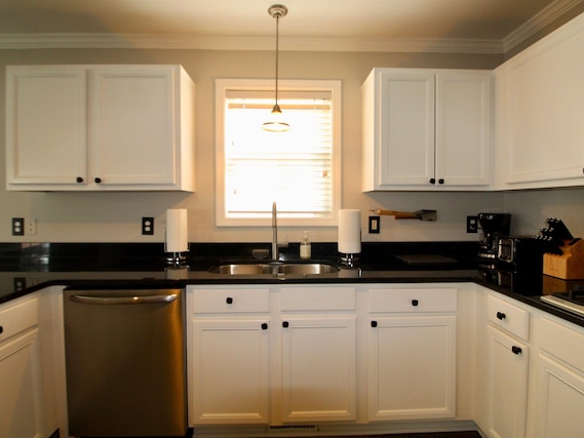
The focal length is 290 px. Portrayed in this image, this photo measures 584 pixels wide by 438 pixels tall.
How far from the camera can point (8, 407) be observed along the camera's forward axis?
4.20 ft

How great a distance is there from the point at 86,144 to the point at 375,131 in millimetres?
1816

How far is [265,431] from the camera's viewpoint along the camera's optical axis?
1.63m

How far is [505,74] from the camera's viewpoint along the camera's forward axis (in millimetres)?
1794

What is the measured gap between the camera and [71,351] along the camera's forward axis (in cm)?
148

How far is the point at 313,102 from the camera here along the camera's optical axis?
7.10ft

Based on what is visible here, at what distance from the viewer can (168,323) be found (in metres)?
1.47

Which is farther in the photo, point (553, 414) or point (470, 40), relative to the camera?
point (470, 40)

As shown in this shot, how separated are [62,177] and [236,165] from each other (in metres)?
1.10

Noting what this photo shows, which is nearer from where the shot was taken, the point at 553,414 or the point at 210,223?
the point at 553,414

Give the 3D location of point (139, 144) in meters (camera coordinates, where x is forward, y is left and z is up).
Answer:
(1.78, 0.96, 0.47)

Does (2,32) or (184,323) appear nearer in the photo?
(184,323)

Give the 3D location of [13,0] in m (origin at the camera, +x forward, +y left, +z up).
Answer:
(1.69, 1.66, 1.31)

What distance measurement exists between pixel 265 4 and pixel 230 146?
90cm

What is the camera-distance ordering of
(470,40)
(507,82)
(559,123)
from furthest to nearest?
(470,40)
(507,82)
(559,123)

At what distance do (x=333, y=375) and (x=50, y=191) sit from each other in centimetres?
212

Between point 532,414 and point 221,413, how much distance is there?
1.45 m

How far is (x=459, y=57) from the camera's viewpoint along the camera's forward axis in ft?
7.25

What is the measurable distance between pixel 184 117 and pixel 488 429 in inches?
97.1

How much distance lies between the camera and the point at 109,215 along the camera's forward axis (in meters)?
2.10

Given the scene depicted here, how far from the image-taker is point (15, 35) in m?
2.00

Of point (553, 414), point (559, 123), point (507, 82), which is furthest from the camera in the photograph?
point (507, 82)

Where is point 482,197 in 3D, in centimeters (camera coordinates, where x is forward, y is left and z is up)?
(222, -144, 16)
